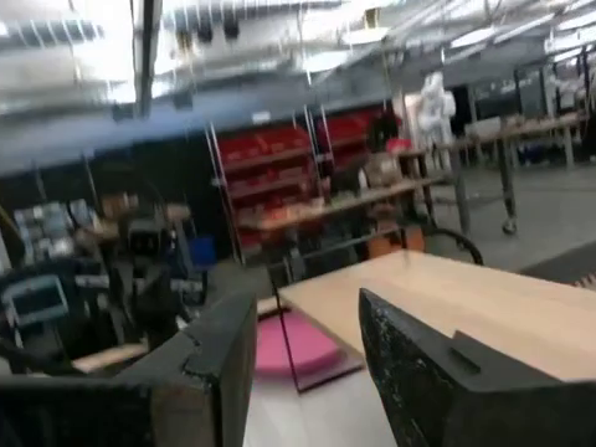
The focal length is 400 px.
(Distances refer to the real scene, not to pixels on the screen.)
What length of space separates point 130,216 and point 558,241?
139.30 inches

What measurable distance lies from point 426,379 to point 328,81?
5.035 meters

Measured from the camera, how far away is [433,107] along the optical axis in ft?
11.266

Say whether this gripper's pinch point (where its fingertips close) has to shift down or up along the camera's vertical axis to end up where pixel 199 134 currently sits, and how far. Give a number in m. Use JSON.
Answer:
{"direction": "up", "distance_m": 1.008}

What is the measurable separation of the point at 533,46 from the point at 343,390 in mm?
5748

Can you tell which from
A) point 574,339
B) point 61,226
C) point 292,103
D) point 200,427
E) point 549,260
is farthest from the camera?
point 292,103

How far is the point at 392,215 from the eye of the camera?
328.8cm

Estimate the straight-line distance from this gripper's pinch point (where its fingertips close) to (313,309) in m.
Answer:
0.324

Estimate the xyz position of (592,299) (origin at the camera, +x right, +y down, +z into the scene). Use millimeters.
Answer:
(222, 58, 321)

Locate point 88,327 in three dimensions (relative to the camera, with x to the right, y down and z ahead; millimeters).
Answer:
(-1463, 725, 2677)

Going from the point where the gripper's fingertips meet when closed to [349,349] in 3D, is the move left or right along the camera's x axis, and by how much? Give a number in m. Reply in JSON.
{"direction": "right", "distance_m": 0.040}

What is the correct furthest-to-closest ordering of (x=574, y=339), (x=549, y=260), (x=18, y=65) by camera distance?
(x=18, y=65)
(x=549, y=260)
(x=574, y=339)

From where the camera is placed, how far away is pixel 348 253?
3.237 meters

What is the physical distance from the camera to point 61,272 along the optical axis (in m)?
2.358

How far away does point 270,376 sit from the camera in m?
0.592

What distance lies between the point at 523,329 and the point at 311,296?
22.0cm

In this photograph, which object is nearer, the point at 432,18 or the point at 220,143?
the point at 220,143

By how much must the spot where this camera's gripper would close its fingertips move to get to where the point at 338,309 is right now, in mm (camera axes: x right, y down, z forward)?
(38, 68, 299)

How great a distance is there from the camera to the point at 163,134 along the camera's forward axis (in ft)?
14.153

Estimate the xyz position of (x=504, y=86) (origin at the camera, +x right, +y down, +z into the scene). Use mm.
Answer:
(2494, -1666, 5082)

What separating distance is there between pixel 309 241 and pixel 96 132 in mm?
2720

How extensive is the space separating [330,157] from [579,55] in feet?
10.582

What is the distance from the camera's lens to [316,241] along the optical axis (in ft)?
10.397

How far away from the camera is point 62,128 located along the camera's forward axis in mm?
4083

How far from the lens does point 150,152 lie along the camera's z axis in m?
4.266

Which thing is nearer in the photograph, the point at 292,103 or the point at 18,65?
the point at 18,65

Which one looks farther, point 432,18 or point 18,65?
point 432,18
